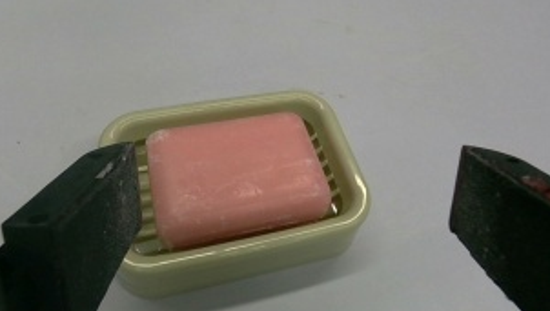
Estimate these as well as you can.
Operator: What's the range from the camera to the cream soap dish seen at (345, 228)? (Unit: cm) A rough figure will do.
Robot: From the viewpoint of this photo, the cream soap dish seen at (345, 228) is 18cm away.
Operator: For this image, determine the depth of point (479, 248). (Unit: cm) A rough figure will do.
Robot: The z-distance from the camera to point (479, 248) is 9cm.
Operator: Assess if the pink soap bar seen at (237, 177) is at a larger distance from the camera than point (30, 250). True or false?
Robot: true
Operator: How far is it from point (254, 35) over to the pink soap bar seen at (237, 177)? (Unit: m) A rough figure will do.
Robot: Going straight from point (254, 35) to the pink soap bar seen at (237, 177) covers 0.15m.
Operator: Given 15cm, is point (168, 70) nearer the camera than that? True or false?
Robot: false
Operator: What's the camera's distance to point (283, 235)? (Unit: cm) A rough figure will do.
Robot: The camera is separated from point (283, 235) by 17cm.
